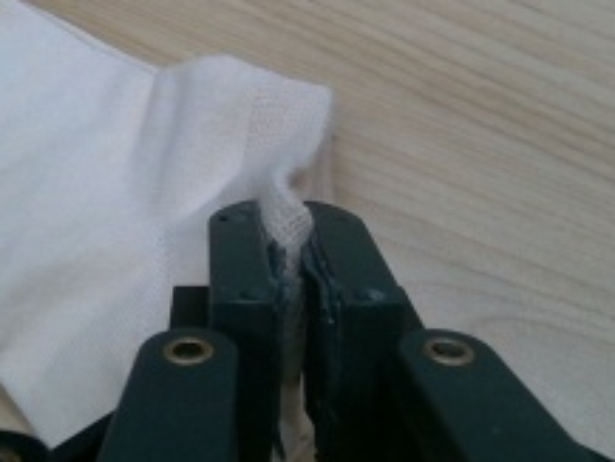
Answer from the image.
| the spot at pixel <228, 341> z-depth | 2.8 inches. |
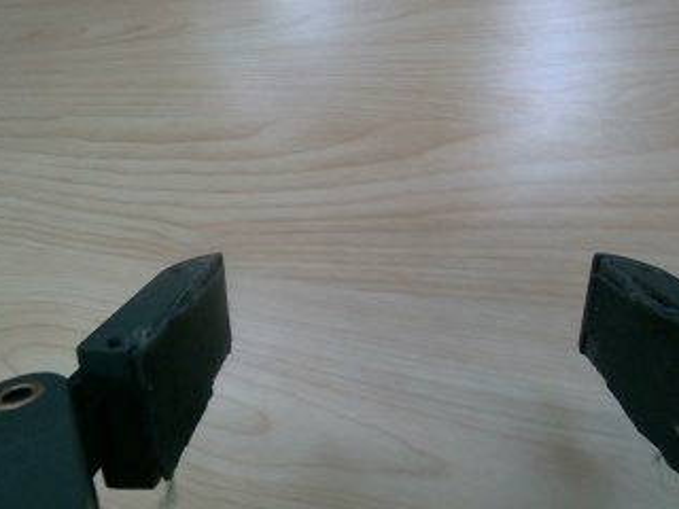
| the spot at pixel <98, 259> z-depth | 7.4 inches. |
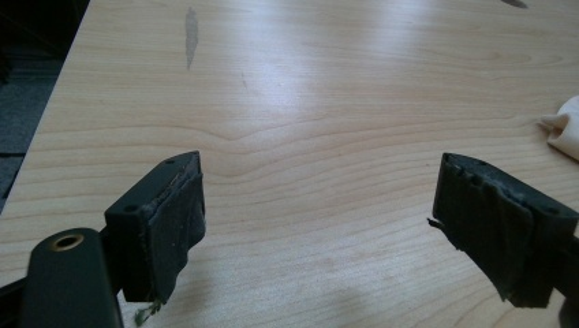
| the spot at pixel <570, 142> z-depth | 7.7 inches. |
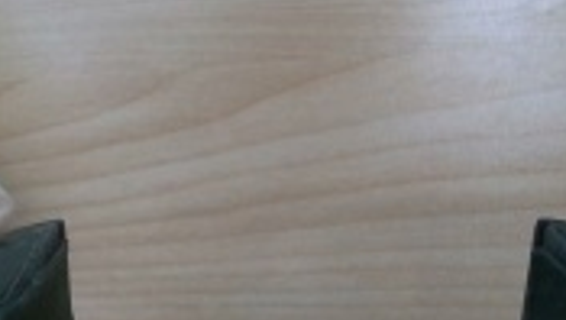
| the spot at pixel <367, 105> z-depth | 7.0 inches. |
